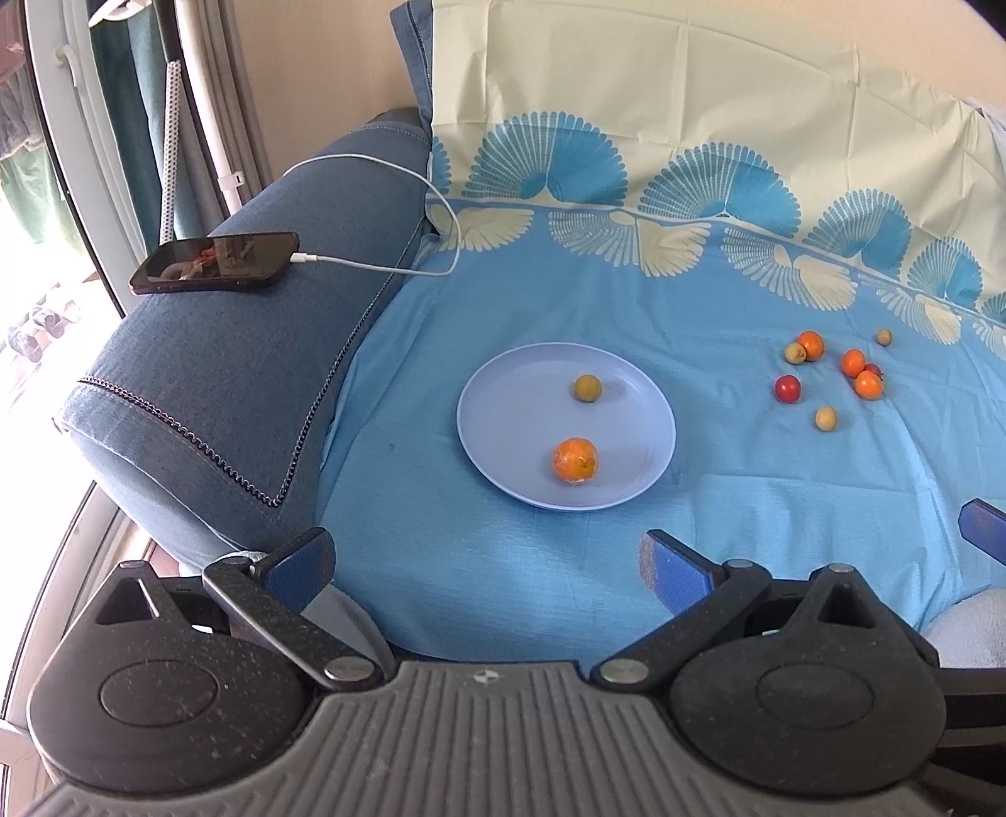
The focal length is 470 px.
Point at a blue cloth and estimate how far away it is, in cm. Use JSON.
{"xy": [459, 571], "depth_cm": 34.7}
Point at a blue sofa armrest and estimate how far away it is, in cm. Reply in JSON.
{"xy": [200, 415], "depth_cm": 27.9}
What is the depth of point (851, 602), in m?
0.072
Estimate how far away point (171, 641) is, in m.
0.056
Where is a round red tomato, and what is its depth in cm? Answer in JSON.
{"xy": [787, 387], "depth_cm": 44.1}
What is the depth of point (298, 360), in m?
0.378
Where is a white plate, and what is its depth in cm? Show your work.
Location: (519, 406)
Opposite edges: (457, 426), (674, 426)
Apparent size = 674 - 457 = 217 px
True size ≈ 19.9 cm
Depth = focal length * true size / apparent size = 470 * 19.9 / 217 = 43.1 cm
